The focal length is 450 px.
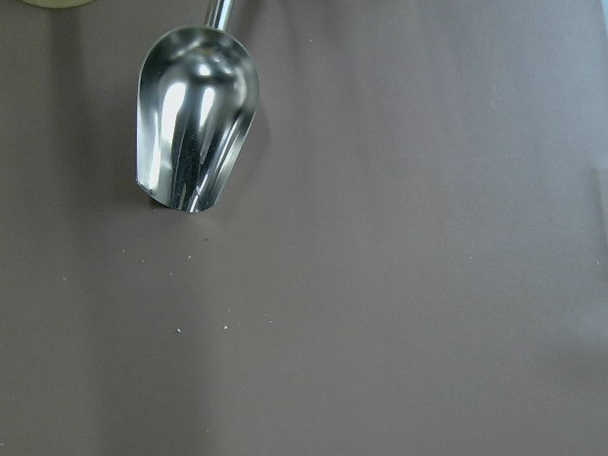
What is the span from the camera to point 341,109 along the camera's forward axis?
404 mm

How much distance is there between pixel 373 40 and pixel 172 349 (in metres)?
0.326

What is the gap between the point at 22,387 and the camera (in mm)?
382

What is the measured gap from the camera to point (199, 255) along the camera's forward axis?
39.3cm

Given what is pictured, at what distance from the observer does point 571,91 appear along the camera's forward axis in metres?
0.412

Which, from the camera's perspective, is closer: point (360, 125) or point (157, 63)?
point (157, 63)

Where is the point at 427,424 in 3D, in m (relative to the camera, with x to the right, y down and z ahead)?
(0.106, 0.169, 0.390)

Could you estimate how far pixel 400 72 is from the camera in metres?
0.408

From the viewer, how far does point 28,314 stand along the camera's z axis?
386 mm

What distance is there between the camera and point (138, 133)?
1.206 feet

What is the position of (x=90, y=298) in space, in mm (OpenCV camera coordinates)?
(-182, 61, 388)

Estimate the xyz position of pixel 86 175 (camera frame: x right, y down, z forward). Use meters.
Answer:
(-0.188, -0.045, 0.394)

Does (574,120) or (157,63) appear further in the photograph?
(574,120)

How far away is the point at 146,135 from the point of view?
36.8 cm

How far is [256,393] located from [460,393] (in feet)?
0.580

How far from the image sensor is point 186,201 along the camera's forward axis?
0.384 metres

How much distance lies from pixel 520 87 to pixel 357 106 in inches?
5.93

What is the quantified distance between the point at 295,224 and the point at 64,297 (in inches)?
8.12

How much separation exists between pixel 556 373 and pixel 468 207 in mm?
164

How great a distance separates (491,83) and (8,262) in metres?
0.453

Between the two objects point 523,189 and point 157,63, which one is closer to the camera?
point 157,63
